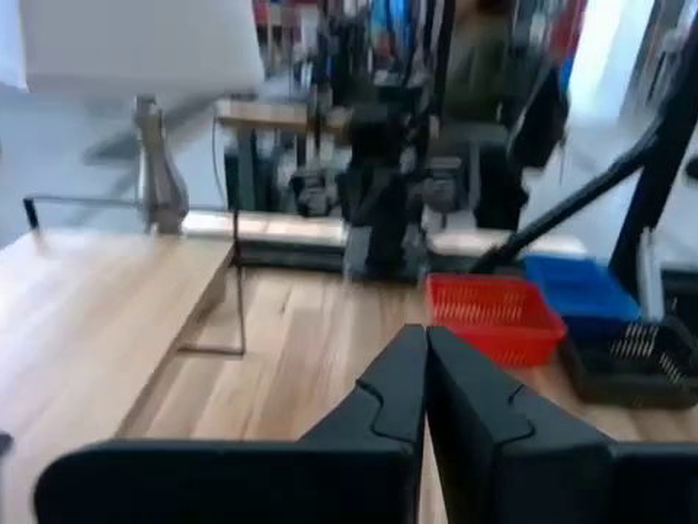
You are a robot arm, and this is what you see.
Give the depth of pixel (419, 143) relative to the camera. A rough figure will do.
0.50 m

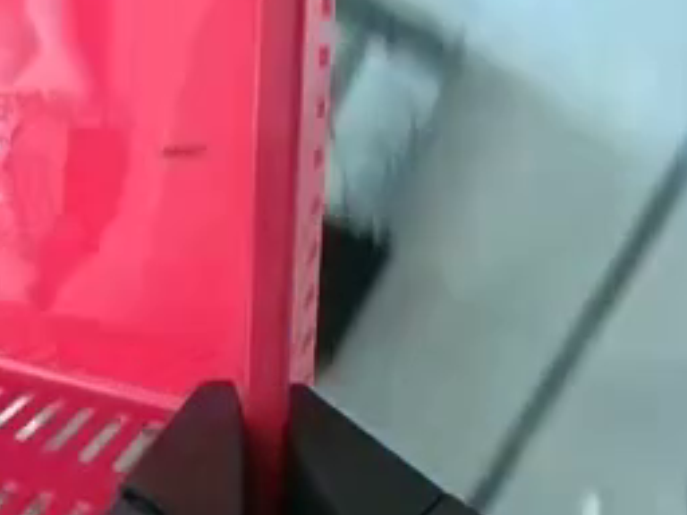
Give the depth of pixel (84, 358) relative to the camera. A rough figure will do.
0.20 m

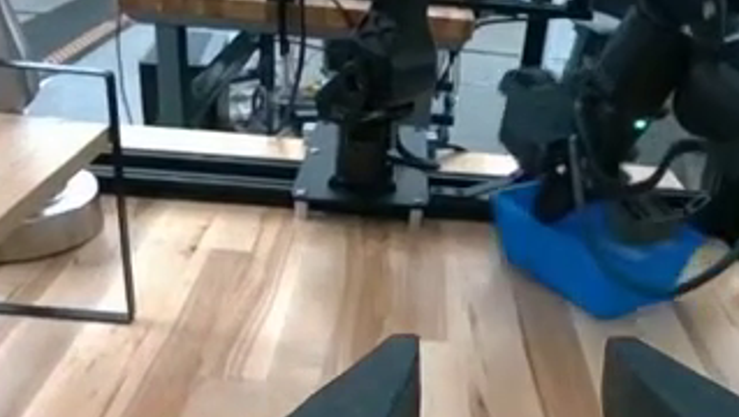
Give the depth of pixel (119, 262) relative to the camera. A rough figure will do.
0.63 m

